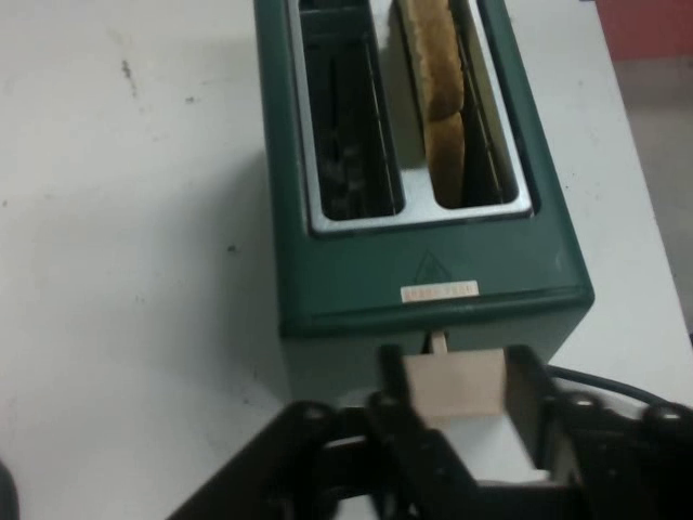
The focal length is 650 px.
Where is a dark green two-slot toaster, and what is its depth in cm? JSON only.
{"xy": [433, 294], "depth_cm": 25.3}
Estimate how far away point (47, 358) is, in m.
0.408
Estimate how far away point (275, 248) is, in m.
0.269
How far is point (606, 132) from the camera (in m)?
0.481
